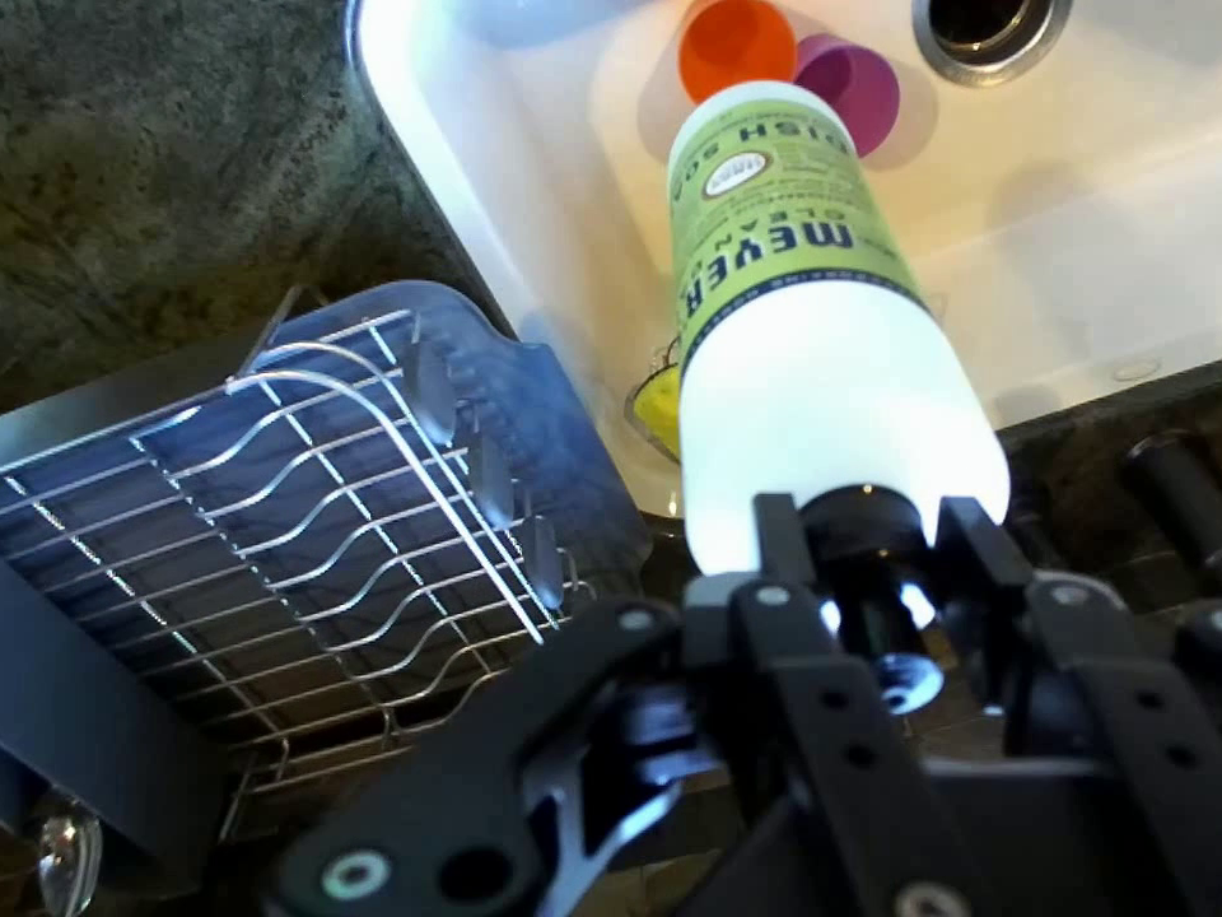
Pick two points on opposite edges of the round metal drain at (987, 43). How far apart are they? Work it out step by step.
Actual size ≈ 9.8 cm
Opposite edges: (917, 43), (1052, 43)
Size in the image = 1052 − 917 = 135 px
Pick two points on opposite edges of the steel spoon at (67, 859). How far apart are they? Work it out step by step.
Actual size ≈ 3.7 cm
Opposite edges: (38, 859), (101, 859)
Size in the image = 101 − 38 = 63 px
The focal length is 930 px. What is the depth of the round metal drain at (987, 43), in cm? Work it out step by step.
Distance from the camera = focal length × actual size / size in the image = 930 × 9.8 / 135 = 67.5 cm
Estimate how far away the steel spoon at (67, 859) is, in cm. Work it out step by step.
Distance from the camera = focal length × actual size / size in the image = 930 × 3.7 / 63 = 54.6 cm
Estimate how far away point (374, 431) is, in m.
0.529
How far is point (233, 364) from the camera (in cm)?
45.2
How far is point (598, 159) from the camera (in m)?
0.705
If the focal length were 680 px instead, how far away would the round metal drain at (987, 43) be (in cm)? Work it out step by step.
Distance from the camera = focal length × actual size / size in the image = 680 × 9.8 / 135 = 49.4 cm
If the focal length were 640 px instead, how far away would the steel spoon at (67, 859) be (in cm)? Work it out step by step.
Distance from the camera = focal length × actual size / size in the image = 640 × 3.7 / 63 = 37.6 cm
